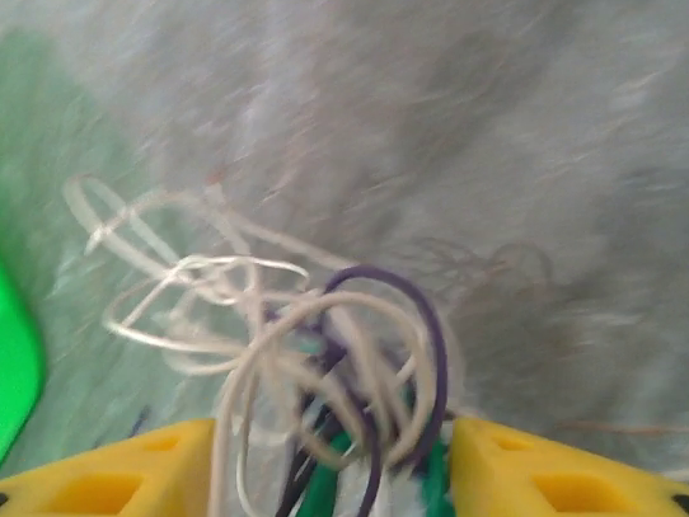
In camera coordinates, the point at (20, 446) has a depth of 27 cm.
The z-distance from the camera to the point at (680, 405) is 11 cm.
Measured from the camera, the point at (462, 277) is 13 cm away.
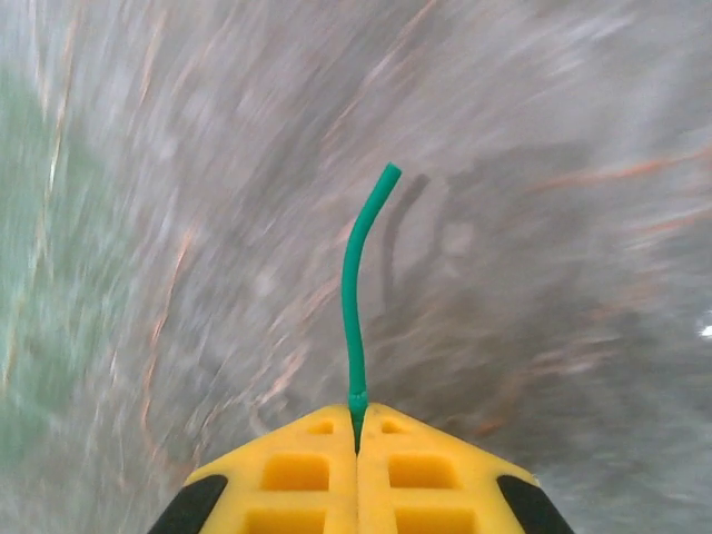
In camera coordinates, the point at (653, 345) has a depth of 8 cm.
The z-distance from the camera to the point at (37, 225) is 13 cm.
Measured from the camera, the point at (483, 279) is 9 cm away.
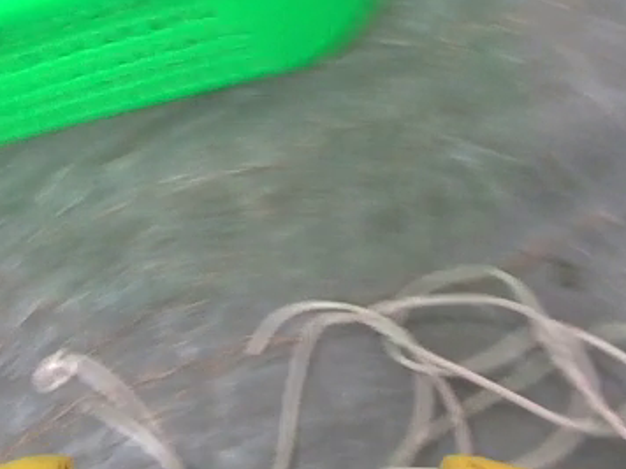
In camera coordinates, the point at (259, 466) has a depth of 18 cm.
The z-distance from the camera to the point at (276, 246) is 20 cm.
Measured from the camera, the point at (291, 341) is 19 cm away.
